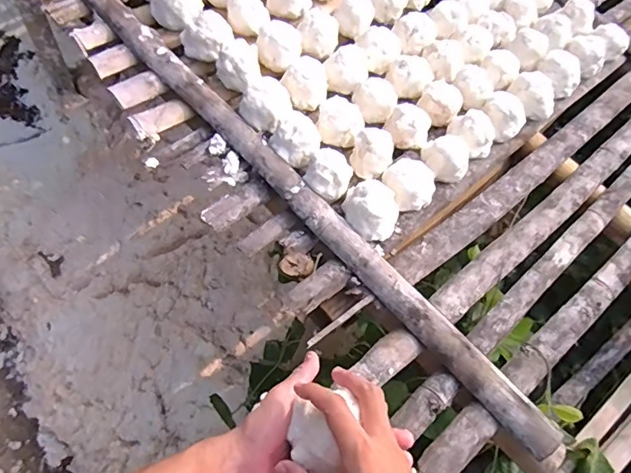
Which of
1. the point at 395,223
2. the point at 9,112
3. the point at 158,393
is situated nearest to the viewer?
the point at 395,223

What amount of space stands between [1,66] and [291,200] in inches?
61.58

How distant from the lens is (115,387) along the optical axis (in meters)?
1.176

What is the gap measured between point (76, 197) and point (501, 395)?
1198 millimetres

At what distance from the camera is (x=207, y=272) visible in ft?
4.111

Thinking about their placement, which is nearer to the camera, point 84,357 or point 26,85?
point 84,357

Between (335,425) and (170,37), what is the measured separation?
699 millimetres

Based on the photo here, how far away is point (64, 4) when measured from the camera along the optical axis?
0.824 metres

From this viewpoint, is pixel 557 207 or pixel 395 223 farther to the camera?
pixel 557 207

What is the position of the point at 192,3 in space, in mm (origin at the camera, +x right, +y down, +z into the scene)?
(-205, -389, 832)

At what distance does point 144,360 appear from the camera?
3.896 ft

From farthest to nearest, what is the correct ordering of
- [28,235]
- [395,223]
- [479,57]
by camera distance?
[28,235] > [479,57] > [395,223]

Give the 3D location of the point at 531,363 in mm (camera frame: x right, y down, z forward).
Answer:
(277, 163, 643)

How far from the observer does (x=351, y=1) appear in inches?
33.84

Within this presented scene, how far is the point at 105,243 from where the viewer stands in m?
1.309

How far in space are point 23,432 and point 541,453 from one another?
1.188m

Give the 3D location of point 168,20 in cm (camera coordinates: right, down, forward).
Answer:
(-24.1, -35.4, 81.8)

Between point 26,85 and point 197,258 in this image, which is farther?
point 26,85

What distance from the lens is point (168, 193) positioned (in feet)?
4.448

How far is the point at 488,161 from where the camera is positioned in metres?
0.811

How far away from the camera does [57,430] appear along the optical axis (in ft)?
3.930

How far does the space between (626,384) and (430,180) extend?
47.7 centimetres

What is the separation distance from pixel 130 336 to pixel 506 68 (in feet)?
3.315
